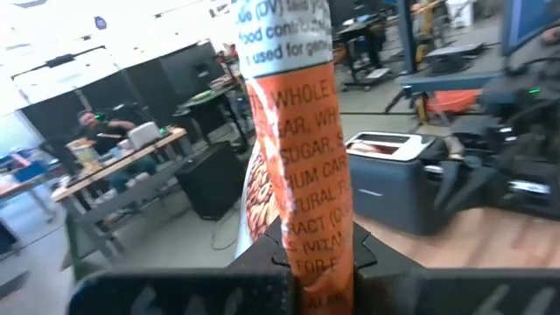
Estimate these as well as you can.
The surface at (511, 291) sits 0.036 m from the camera.
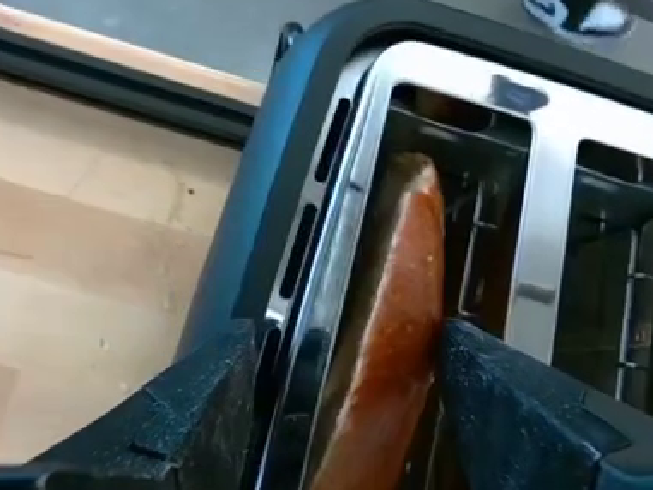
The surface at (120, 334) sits 0.278 m from the camera.
